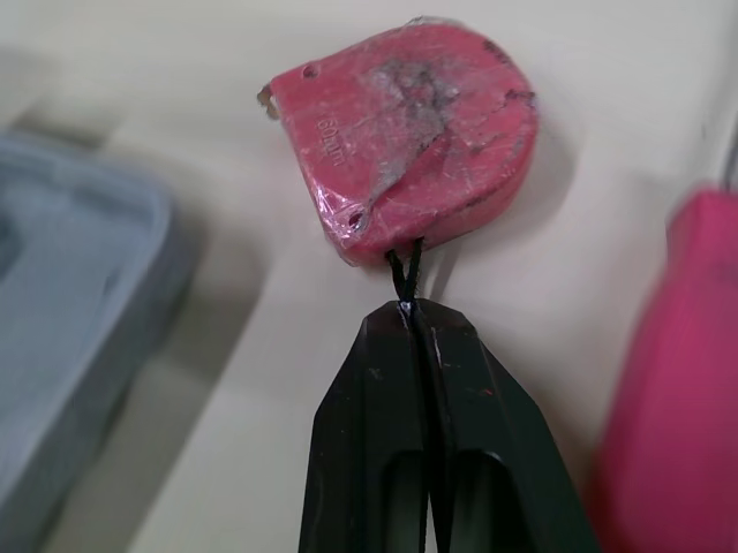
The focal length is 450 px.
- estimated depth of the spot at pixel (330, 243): 11.3 cm
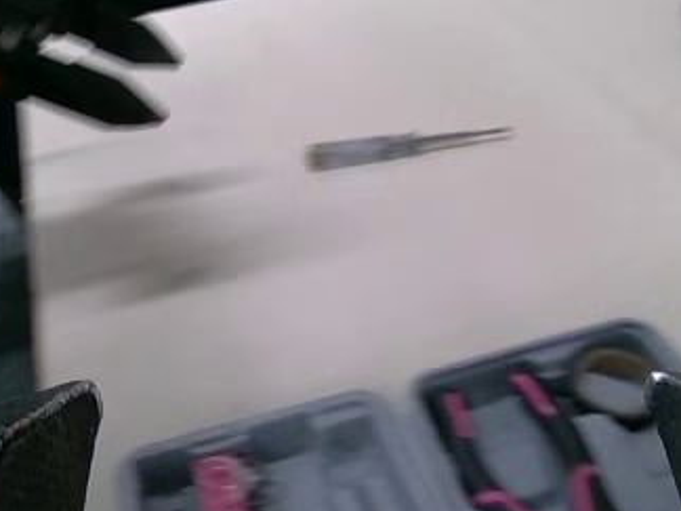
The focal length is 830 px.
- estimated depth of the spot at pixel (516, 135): 54.5 cm
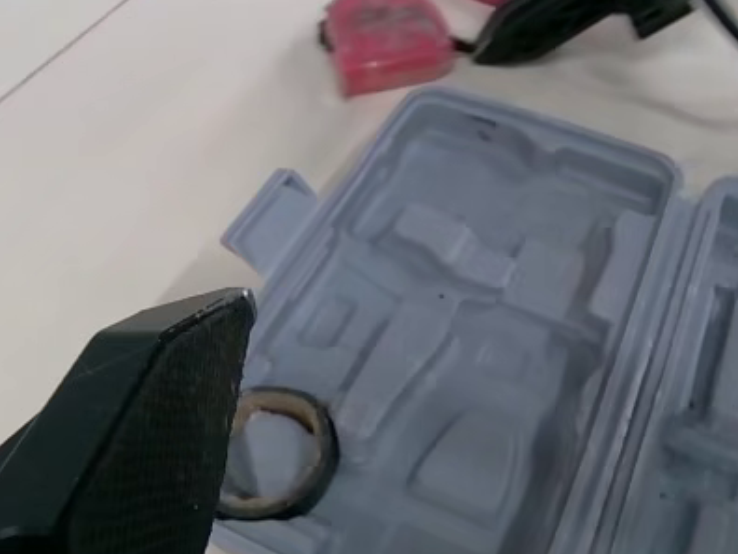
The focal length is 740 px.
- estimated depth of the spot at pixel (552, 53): 34.6 cm
